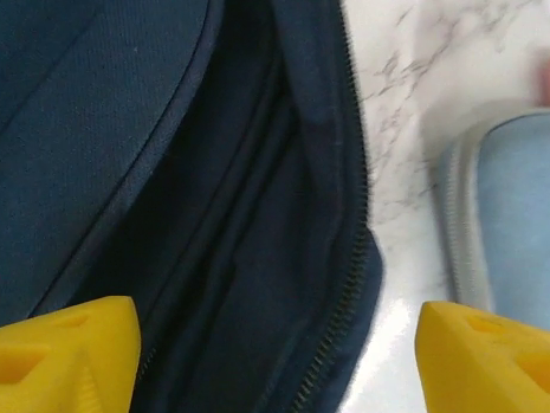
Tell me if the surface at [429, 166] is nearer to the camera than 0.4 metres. yep
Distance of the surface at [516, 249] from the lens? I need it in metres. 0.18
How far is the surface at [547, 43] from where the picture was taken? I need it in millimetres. 244
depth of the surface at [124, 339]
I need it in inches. 3
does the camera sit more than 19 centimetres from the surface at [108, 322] nope
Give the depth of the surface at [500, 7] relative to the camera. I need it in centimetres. 24
